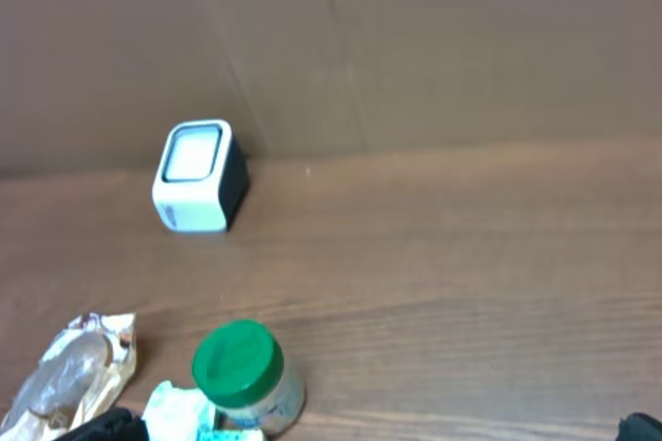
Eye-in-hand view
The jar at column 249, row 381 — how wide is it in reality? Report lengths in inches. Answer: Approx. 2.3 inches.
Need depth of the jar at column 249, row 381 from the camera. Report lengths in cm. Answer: Approx. 34.5 centimeters.
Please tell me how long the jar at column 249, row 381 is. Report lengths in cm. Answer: Approx. 9.9 centimeters.
